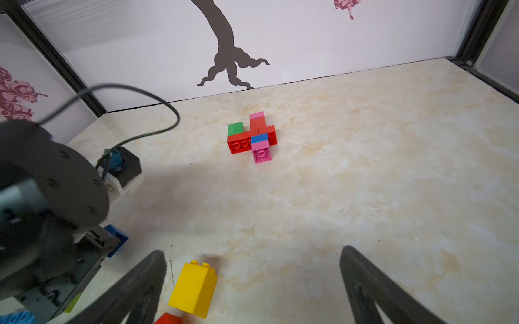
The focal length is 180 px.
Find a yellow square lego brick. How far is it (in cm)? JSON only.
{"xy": [193, 290], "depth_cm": 19.3}
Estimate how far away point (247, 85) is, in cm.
60.8
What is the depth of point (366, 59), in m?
0.510
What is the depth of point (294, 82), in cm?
53.3
